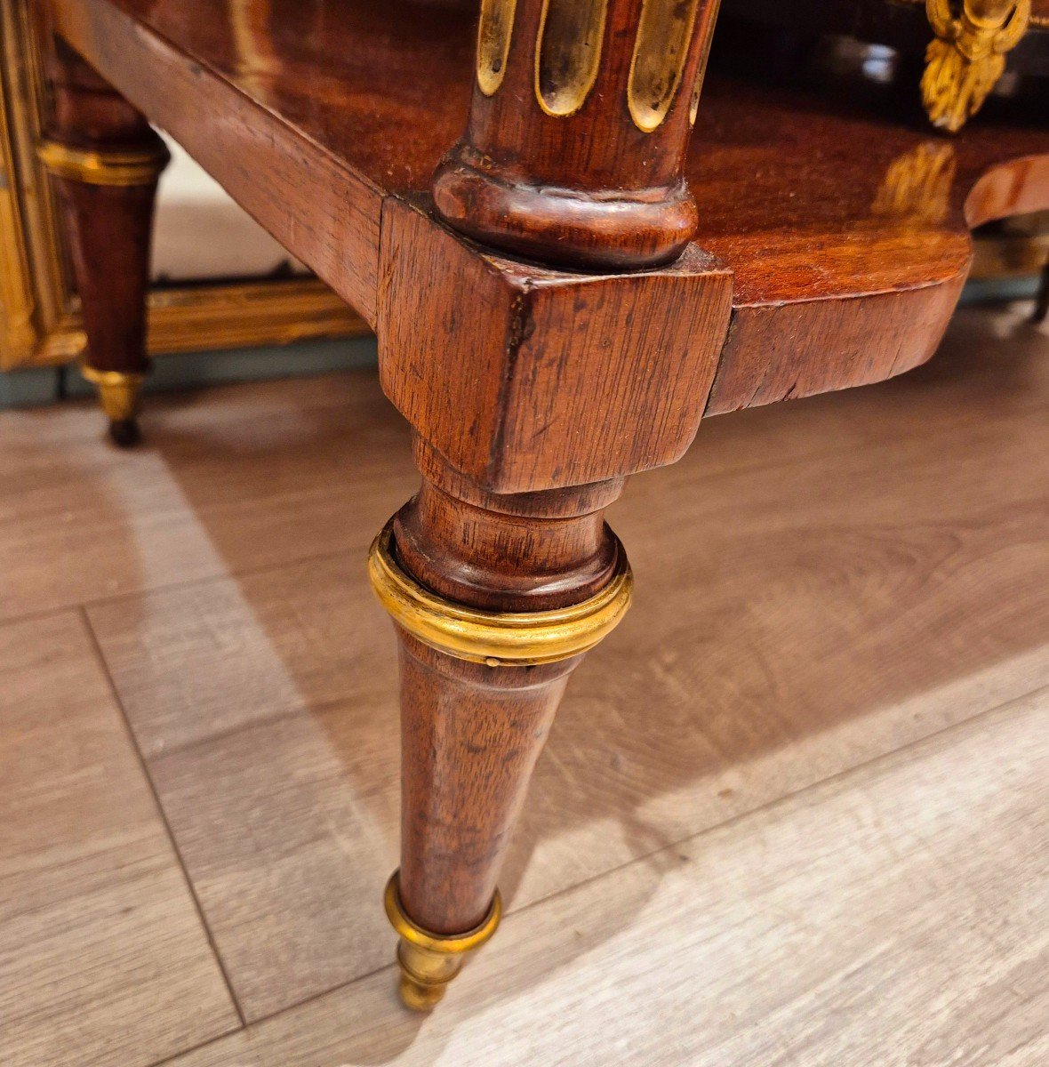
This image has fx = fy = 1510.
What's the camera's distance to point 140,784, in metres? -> 0.578 m
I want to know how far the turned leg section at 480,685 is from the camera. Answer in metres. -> 0.393 m
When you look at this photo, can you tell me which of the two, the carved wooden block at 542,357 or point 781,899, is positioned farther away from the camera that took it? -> point 781,899
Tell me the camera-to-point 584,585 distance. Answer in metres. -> 0.385 m
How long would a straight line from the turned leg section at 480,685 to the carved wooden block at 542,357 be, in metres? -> 0.111 m
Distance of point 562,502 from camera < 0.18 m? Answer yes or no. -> no
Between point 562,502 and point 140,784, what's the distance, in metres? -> 0.291 m
